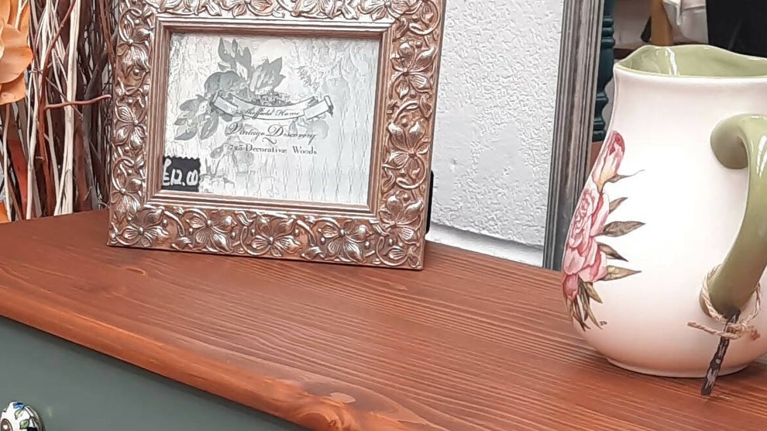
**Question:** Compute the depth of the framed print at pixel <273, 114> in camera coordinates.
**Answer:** 2001 mm.

